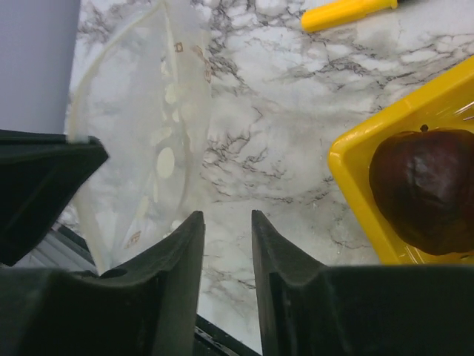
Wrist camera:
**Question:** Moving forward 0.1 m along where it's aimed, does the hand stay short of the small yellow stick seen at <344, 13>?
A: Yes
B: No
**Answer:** A

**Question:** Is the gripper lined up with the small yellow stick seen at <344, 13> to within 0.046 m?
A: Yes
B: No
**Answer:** B

